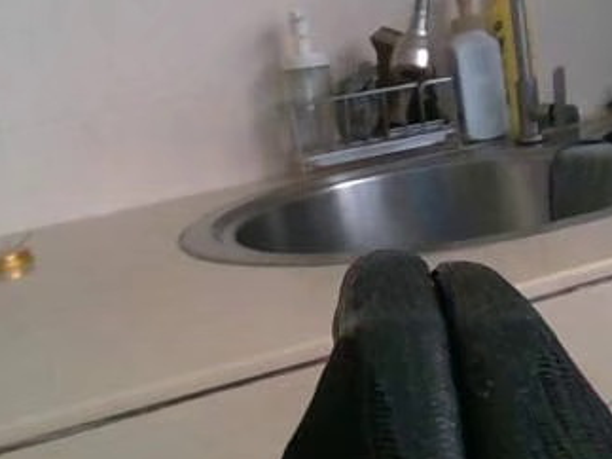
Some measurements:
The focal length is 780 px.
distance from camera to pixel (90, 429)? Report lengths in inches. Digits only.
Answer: 13.6
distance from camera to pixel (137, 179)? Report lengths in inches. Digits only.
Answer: 35.5
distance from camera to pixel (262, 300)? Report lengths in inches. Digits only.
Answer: 17.8
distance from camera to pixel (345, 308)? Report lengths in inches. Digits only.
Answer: 3.4
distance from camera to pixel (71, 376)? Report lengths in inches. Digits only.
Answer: 15.3
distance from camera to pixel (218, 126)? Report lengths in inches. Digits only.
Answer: 36.0
